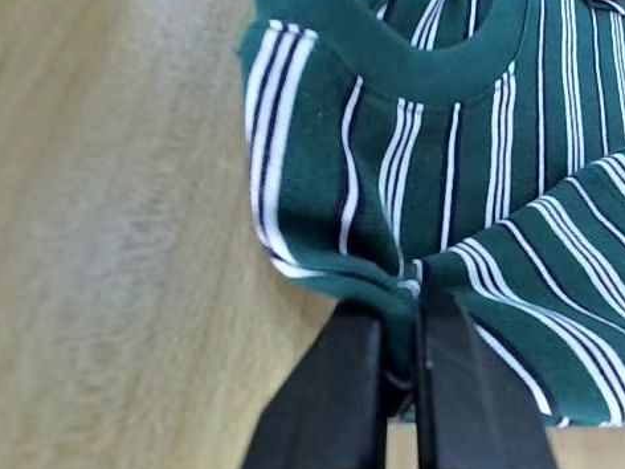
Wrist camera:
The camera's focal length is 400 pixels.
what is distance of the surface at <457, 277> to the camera about 0.113m
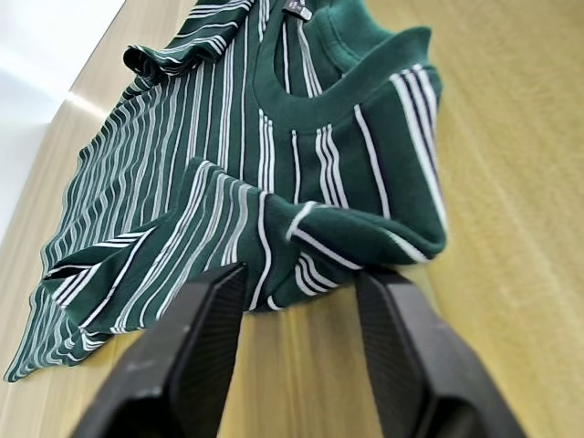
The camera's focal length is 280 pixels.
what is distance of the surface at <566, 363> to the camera about 0.062m
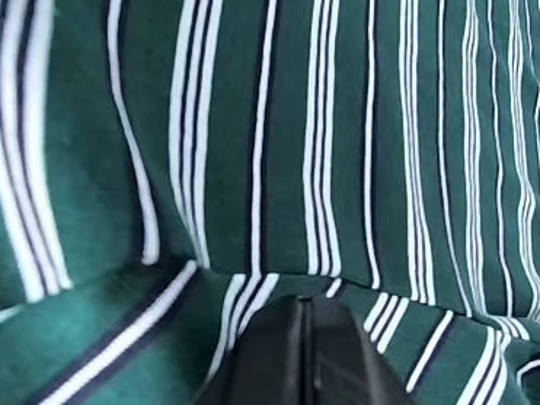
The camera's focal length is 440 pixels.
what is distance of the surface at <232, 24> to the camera about 0.131m
